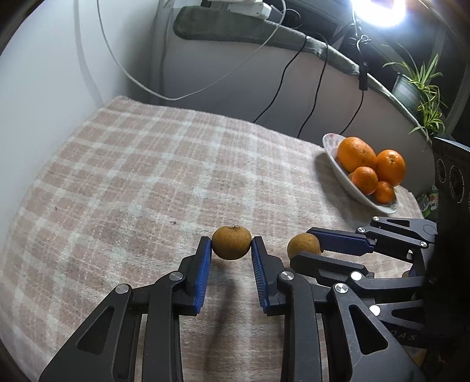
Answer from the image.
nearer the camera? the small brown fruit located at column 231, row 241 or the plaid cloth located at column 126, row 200 The small brown fruit.
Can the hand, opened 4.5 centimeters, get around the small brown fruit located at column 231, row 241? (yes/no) Yes.
